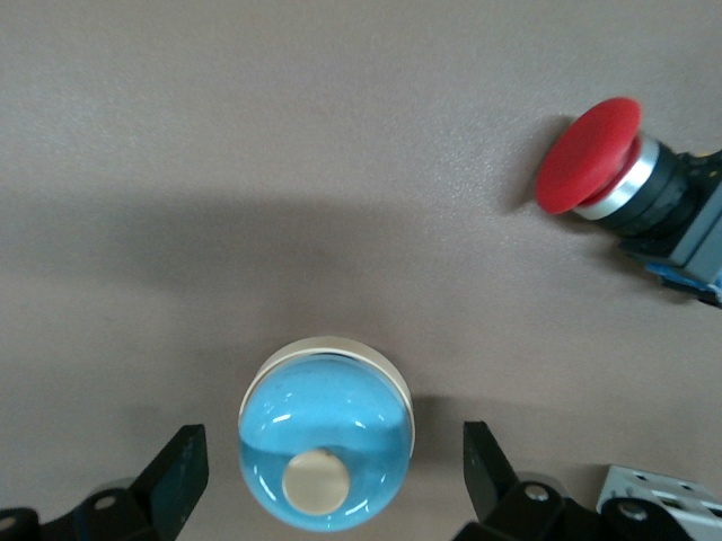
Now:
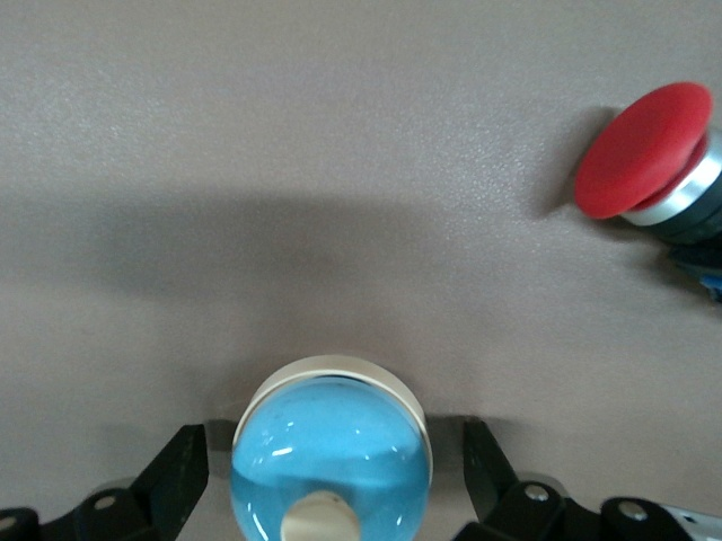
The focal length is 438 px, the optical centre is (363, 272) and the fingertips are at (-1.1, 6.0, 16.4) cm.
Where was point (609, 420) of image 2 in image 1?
[572, 392]
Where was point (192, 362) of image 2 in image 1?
[202, 344]
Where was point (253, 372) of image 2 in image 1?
[256, 352]
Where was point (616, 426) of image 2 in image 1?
[578, 397]
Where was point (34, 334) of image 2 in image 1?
[62, 321]
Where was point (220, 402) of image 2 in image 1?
[228, 380]
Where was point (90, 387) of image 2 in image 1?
[112, 367]
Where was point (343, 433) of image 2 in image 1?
[335, 402]
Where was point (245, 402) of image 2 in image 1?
[250, 378]
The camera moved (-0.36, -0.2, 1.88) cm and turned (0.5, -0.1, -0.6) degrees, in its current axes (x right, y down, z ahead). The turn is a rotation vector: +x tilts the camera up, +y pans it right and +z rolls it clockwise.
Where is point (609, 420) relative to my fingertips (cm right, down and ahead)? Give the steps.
Same point in image 1: (572, 392)
Lens distortion: small
With the camera's turn undone = (572, 392) rotated by (-0.5, 0.1, 0.6) degrees = (572, 398)
Parallax in x = 572 − 609 = -37 px
Pixels from centre = 572 − 363 = 209 px
Depth = (focal length × move right − pixels from centre × move ahead) / parallax = (438 × (-0.36) − 209 × 1.88) / (-37) = (-157.68 − 392.92) / (-37) = -550.6 / (-37) = 14.9 cm
Right of the camera = (x − centre x) × depth / focal length = (609 − 363) × 14.9 / 438 = 8.4 cm
Down from the camera = (y − centre y) × depth / focal length = (420 − 272) × 14.9 / 438 = 5.0 cm
From the fingertips = (right, down, depth) − fingertips = (8.4, 5.0, 14.9) − (-1.1, 6.0, 16.4) = (9.5, -1.0, -1.5) cm
Would closing now pinch that exact spot? no
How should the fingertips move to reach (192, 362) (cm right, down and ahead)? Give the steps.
Same point in image 1: (202, 344)
Lens distortion: small
With the camera's turn undone = (202, 344) rotated by (-0.5, 0.1, 0.6) degrees = (202, 346)
Parallax in y = 346 − 362 = -16 px
Pixels from centre = 346 − 272 = 74 px
Depth = (focal length × move down − pixels from centre × move ahead) / parallax = (438 × (-0.2) − 74 × 1.88) / (-16) = (-87.6 − 139.12) / (-16) = -226.72 / (-16) = 14.2 cm
Right of the camera = (x − centre x) × depth / focal length = (192 − 363) × 14.2 / 438 = -5.5 cm
Down from the camera = (y − centre y) × depth / focal length = (362 − 272) × 14.2 / 438 = 2.9 cm
From the fingertips = (right, down, depth) − fingertips = (-5.5, 2.9, 14.2) − (-1.1, 6.0, 16.4) = (-4.4, -3.1, -2.2) cm
Would closing now pinch that exact spot? no
